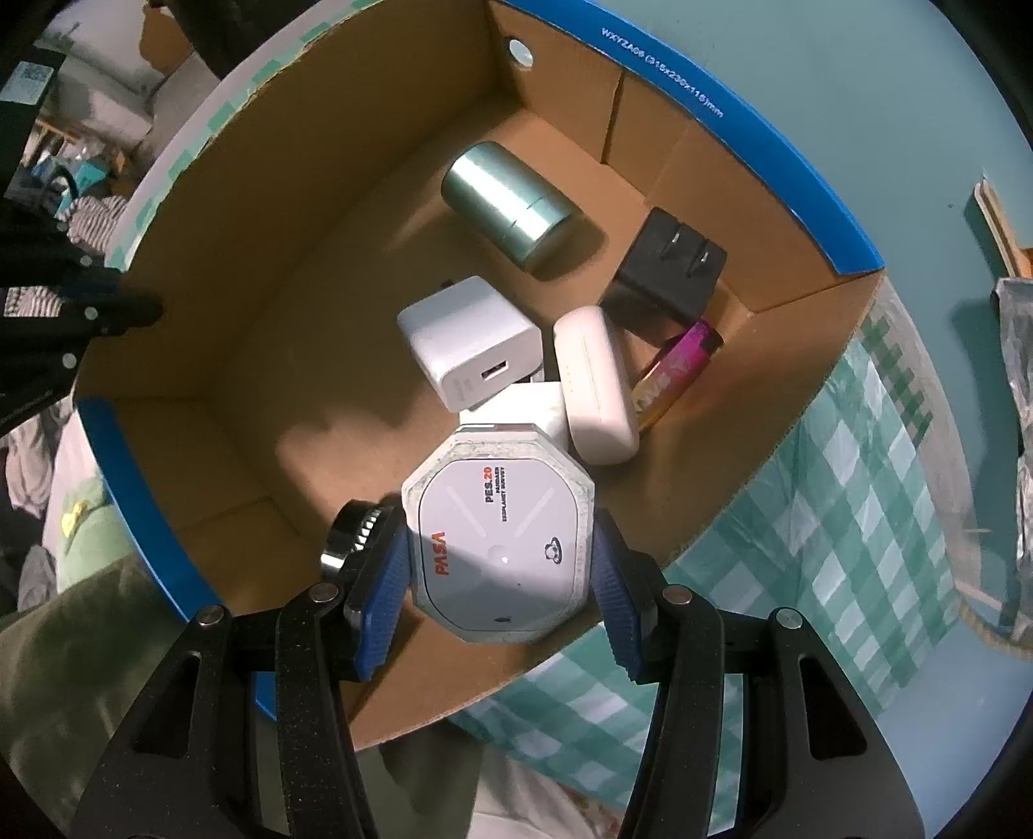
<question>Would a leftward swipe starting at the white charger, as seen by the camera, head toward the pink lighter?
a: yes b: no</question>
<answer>b</answer>
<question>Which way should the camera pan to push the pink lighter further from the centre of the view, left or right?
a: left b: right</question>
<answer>a</answer>
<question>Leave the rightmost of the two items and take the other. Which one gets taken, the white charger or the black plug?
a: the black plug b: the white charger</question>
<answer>b</answer>
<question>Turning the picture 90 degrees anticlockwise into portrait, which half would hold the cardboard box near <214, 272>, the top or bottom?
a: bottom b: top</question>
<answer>a</answer>
